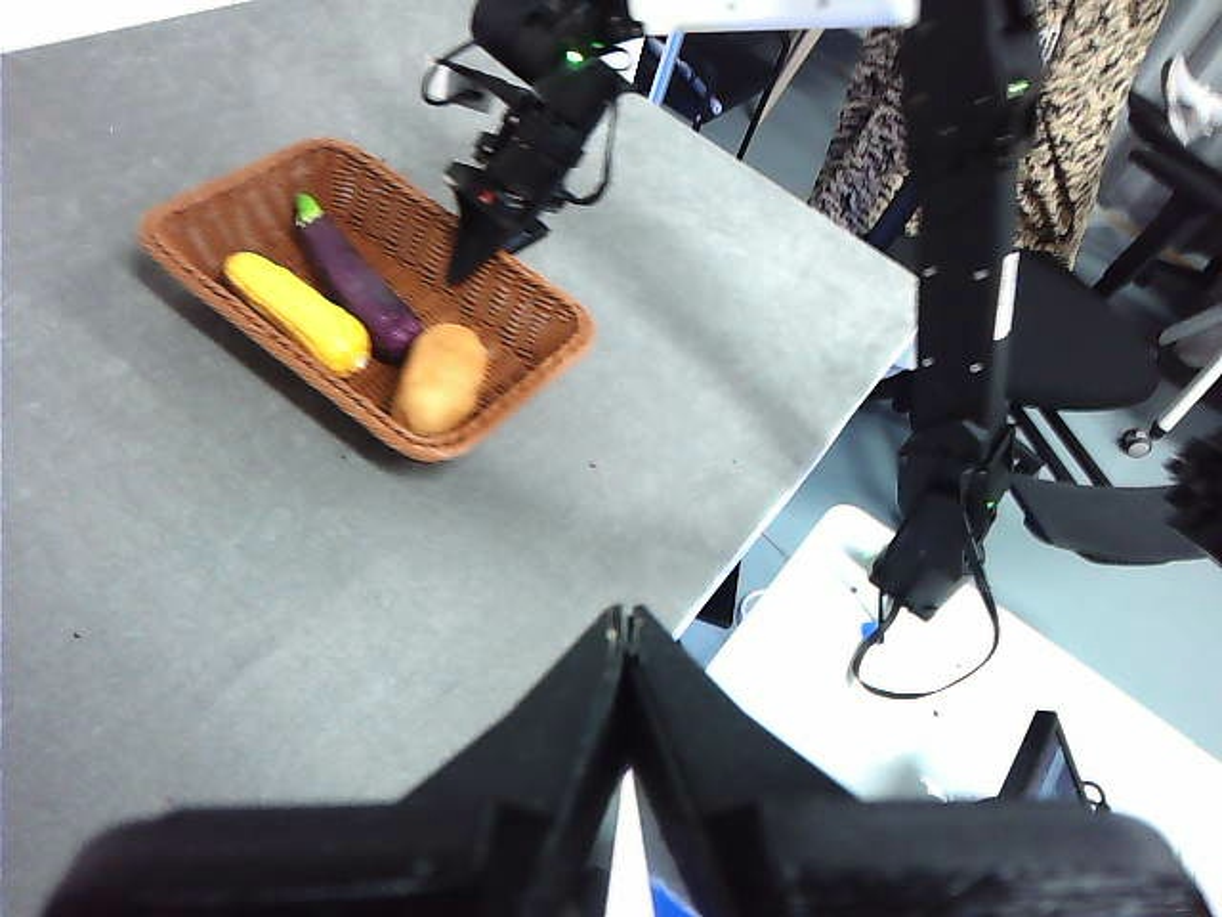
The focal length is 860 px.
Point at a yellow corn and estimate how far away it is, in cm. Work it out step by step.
Location: (298, 314)
Edge pixels: (226, 259), (367, 361)
Span in pixels = √((367 − 226)² + (361 − 259)²) = 174 px
Physical span ≈ 11.7 cm
Depth = focal length × physical span / span in pixels = 860 × 11.7 / 174 = 57.8 cm
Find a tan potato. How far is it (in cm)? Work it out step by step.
Location: (443, 375)
Edge pixels: (401, 367), (481, 393)
Span in pixels = √((481 − 401)² + (393 − 367)²) = 84 px
Physical span ≈ 5.9 cm
Depth = focal length × physical span / span in pixels = 860 × 5.9 / 84 = 60.4 cm
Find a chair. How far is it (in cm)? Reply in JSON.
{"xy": [1091, 383], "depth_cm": 152.4}
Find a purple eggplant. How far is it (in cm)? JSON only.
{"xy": [354, 281], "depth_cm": 64.6}
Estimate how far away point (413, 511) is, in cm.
58.7
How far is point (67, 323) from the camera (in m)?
0.60
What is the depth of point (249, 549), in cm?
53.5
